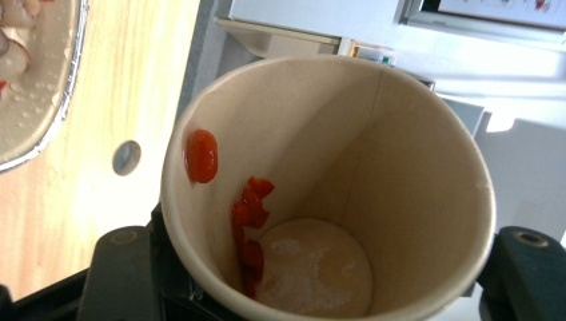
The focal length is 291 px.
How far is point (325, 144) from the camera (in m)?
0.139
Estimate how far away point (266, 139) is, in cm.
12.7
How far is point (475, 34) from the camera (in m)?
1.197
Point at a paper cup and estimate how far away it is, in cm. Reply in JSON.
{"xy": [327, 187], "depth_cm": 16.2}
